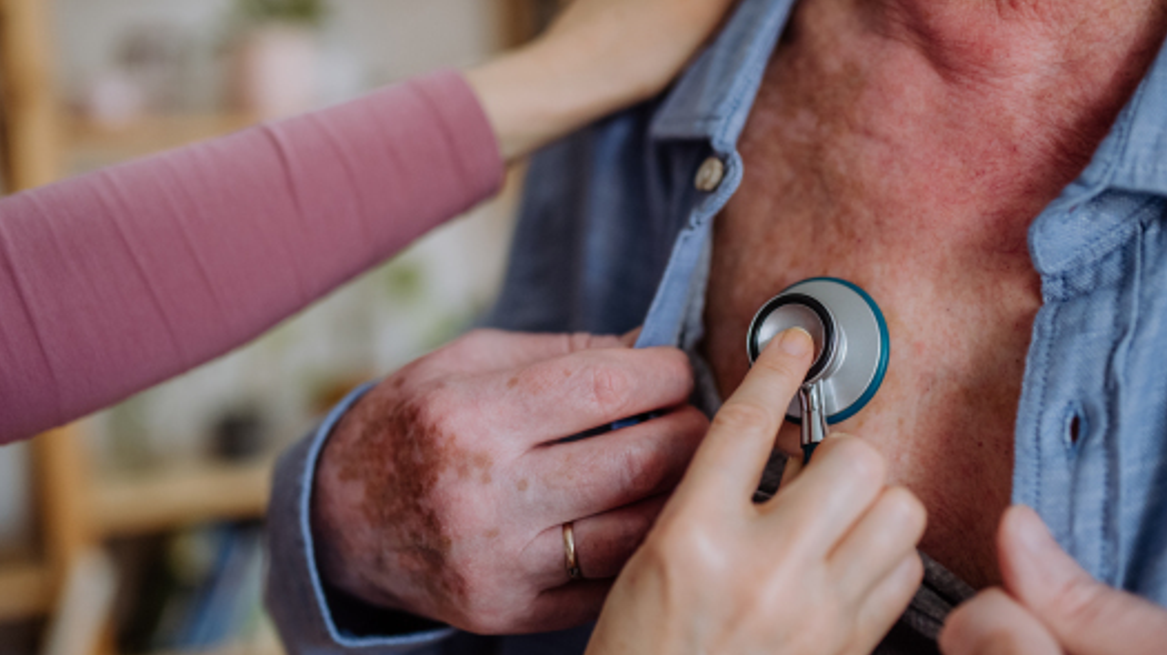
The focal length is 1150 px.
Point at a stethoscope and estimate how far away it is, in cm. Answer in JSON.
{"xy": [832, 351], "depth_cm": 40.9}
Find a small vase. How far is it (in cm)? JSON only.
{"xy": [276, 72], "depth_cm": 106.4}
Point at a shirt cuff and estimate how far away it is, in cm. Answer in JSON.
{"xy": [338, 602], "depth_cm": 49.9}
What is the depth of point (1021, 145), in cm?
42.6
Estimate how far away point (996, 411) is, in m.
0.41
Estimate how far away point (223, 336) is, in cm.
48.4
